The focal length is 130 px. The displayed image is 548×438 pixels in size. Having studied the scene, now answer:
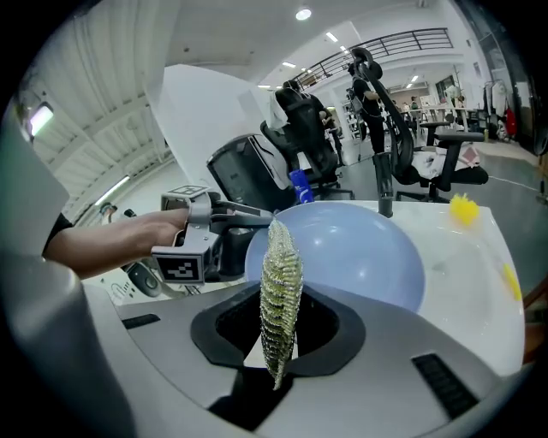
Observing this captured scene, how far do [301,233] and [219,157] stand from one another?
1.40 meters

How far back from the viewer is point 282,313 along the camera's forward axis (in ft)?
0.21

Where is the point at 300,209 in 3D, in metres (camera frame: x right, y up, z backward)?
(0.039, 0.018, -0.254)

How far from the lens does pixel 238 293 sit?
0.240 feet

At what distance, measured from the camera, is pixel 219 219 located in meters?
0.18

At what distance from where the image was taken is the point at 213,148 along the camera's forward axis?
4.868ft

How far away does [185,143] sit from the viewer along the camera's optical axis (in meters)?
1.23

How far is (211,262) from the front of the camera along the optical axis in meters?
0.16

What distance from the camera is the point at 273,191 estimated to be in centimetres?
151.2

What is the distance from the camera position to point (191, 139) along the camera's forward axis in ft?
4.16

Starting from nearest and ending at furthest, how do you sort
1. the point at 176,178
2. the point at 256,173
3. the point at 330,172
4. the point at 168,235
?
1. the point at 168,235
2. the point at 330,172
3. the point at 256,173
4. the point at 176,178

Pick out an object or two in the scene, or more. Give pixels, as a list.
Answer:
- plate (359, 257)
- scrubber (280, 294)

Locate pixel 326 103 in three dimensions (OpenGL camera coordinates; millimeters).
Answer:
(1734, 4297, -3750)

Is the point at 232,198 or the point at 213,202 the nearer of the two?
the point at 213,202

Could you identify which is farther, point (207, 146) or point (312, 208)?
point (207, 146)

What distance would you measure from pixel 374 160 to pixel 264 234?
314 millimetres

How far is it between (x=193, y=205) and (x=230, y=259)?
0.308 feet

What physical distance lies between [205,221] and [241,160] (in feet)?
4.14
